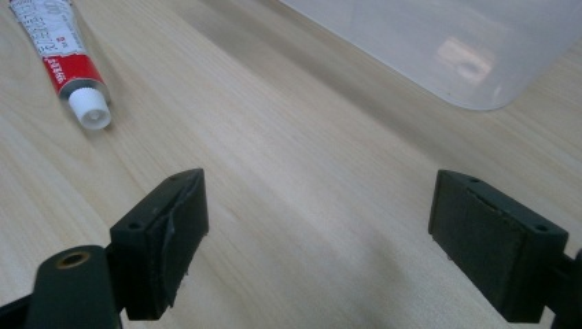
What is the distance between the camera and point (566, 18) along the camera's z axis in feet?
0.635

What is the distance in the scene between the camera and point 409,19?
0.191m

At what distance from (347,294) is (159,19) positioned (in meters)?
0.196

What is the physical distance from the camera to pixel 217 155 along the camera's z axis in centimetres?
14.7

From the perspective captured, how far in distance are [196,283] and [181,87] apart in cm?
10.5

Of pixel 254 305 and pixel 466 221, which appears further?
pixel 254 305

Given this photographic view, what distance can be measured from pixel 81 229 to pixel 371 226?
0.126 meters

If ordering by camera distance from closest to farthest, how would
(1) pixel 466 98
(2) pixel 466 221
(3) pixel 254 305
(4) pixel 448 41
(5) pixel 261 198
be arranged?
(2) pixel 466 221, (3) pixel 254 305, (5) pixel 261 198, (1) pixel 466 98, (4) pixel 448 41

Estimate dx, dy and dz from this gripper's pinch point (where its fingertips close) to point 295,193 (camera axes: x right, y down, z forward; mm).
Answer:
(-6, 7, 25)

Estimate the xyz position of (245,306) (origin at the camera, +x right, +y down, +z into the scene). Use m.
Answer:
(-0.018, 0.055, 0.115)

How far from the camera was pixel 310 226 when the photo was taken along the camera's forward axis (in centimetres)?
13.0

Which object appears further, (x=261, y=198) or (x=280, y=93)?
(x=280, y=93)

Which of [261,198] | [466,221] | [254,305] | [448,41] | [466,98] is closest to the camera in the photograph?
[466,221]

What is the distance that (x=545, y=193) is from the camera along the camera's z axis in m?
0.137

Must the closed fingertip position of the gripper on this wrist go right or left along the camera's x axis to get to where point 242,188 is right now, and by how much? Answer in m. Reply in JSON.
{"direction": "left", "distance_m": 0.031}

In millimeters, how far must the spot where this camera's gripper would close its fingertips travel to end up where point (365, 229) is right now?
37

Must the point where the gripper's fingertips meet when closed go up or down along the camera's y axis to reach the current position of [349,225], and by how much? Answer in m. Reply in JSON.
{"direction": "down", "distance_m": 0.020}

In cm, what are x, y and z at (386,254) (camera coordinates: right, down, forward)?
(4.0, 3.8, 12.4)

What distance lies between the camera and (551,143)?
15.0 cm

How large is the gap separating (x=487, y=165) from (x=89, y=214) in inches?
7.38

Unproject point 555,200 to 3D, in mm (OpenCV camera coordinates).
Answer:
(121, 17, 135)

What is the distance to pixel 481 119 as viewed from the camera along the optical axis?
0.512ft

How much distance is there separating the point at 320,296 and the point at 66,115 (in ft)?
0.519

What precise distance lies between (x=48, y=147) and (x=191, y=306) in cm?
11.0

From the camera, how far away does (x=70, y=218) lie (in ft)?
0.433

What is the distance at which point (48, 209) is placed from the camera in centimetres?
13.4
